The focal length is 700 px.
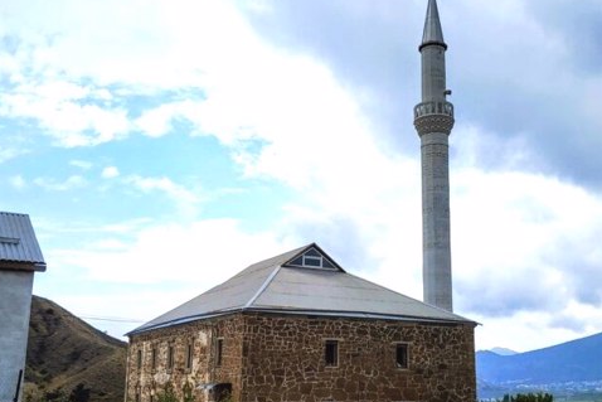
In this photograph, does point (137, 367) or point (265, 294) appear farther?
point (137, 367)

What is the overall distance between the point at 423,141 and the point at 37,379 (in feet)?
109

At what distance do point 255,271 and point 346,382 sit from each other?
780 centimetres

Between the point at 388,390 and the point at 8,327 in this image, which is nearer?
the point at 8,327

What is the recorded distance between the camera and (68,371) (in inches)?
2231

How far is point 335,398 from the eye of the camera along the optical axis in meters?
22.6

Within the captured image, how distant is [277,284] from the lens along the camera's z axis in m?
24.5

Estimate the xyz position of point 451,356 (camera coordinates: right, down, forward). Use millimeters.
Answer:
(5514, 5676, 25273)

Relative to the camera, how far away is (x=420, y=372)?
24.4 meters

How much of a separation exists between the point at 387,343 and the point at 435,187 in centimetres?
1474

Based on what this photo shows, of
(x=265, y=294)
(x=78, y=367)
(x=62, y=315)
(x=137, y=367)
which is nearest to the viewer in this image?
(x=265, y=294)

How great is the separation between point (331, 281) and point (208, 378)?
582 cm

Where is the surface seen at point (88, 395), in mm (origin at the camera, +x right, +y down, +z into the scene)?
(-14000, 12818, 46260)

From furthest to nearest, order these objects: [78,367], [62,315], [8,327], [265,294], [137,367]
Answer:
[62,315] → [78,367] → [137,367] → [265,294] → [8,327]

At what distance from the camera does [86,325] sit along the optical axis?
7432 centimetres

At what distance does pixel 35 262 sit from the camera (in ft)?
43.4

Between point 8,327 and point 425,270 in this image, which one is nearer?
point 8,327

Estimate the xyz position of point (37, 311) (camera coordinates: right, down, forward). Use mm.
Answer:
(-25714, 10830, 68642)

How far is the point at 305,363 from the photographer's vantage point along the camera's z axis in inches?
882

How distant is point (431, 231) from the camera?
3675cm

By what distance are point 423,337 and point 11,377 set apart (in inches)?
615

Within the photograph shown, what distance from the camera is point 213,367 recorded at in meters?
23.6

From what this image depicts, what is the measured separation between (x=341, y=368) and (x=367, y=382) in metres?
1.09
